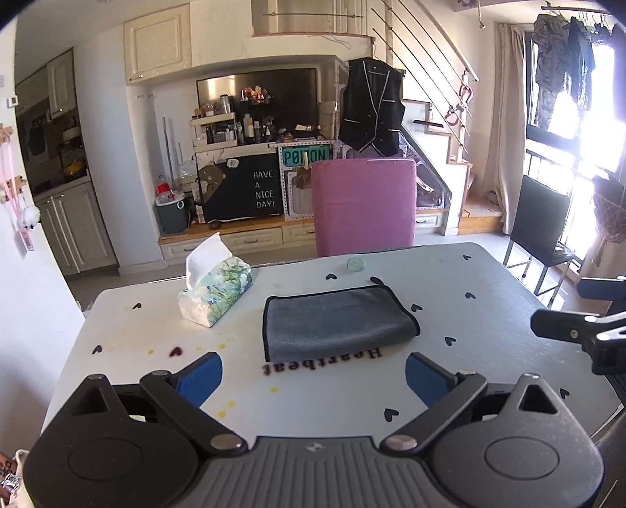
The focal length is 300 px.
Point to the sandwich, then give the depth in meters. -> I can't answer that: there isn't a sandwich in the photo.
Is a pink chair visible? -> yes
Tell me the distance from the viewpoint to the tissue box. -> approximately 0.60 m
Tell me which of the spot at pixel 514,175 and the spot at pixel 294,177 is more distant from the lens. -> the spot at pixel 514,175
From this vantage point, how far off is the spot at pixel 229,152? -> approximately 2.00 m
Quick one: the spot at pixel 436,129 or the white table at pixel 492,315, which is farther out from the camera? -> the spot at pixel 436,129
